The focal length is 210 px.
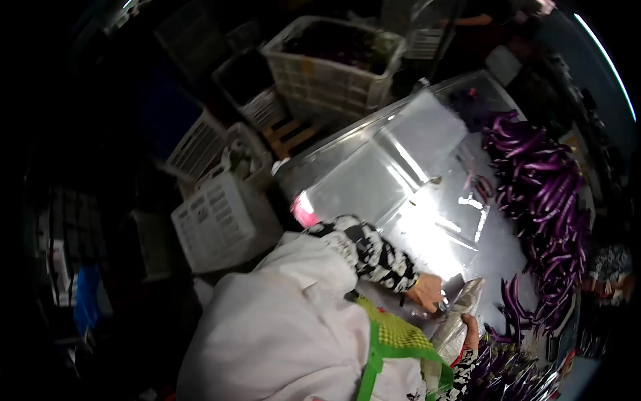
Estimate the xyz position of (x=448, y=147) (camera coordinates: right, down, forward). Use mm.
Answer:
(376, -170, 572)

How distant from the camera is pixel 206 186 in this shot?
79.9 cm

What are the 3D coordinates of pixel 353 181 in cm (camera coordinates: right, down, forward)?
(5.6, -4.9, 54.4)

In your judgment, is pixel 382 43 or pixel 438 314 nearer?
pixel 438 314

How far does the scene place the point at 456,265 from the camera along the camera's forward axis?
511 mm

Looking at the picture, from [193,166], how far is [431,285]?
133.0cm

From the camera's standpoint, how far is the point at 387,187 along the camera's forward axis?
54.4 cm

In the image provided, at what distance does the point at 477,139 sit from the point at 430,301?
56.6 centimetres

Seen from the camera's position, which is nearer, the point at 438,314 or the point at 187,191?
the point at 438,314

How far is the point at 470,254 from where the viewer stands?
51.1 centimetres

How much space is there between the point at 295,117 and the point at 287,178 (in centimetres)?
91.5

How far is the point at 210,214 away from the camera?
0.800 meters

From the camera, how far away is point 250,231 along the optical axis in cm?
80.2

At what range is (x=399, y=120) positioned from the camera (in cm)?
58.7

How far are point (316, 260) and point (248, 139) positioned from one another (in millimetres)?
1205

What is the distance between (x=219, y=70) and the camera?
114.0 cm

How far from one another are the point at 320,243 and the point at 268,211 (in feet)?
3.715

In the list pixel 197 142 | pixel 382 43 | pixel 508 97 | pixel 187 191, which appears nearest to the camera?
pixel 508 97

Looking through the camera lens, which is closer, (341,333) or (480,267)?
(341,333)

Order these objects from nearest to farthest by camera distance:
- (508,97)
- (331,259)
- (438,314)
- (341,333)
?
1. (341,333)
2. (331,259)
3. (438,314)
4. (508,97)

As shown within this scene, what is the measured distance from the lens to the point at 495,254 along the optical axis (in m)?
0.505

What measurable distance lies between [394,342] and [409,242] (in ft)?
1.150

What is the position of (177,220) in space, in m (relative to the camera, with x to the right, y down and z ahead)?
(-0.748, 0.097, 0.782)
